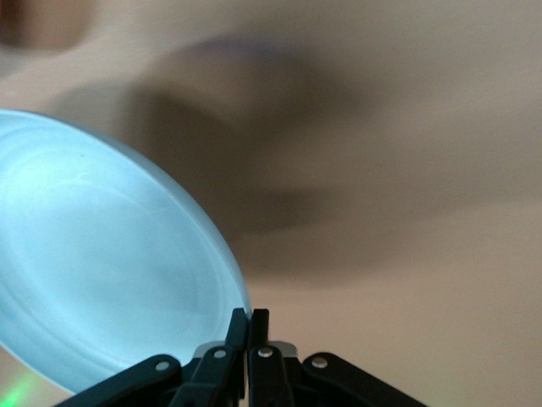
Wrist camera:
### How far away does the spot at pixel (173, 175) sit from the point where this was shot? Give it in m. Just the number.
0.240

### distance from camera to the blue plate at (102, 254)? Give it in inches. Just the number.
7.3

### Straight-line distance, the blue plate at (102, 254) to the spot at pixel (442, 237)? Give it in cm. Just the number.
21.6

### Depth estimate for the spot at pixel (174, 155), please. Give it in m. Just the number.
0.230

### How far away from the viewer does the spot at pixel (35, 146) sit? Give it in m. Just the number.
0.153

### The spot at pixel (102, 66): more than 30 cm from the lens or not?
no

